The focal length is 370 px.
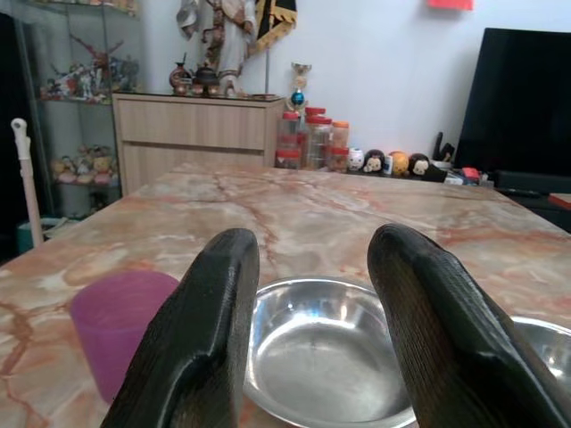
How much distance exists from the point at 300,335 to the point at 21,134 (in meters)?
0.911

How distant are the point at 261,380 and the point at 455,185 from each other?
84.3cm

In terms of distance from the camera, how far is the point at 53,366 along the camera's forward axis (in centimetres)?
29.0

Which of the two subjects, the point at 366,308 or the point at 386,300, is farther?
the point at 366,308

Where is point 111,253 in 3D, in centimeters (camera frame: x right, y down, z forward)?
(-23.3, 4.8, 47.3)

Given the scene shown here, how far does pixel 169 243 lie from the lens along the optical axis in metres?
0.508

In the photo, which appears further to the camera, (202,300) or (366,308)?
(366,308)

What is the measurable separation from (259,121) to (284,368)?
3.365ft

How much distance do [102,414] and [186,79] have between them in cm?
122.9

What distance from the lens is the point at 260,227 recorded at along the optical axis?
58.5 cm

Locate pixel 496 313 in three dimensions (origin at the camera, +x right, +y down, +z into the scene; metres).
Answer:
(0.037, 0.017, 0.063)

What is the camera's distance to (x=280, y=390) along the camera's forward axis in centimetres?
27.4

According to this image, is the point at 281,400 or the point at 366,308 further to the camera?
the point at 366,308

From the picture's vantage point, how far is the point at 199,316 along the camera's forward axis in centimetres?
6.2

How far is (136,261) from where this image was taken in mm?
457

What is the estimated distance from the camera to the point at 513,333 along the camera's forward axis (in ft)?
0.200

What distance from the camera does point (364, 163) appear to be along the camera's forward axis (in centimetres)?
168.9

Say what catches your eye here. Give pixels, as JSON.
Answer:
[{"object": "purple cup", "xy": [119, 325]}]
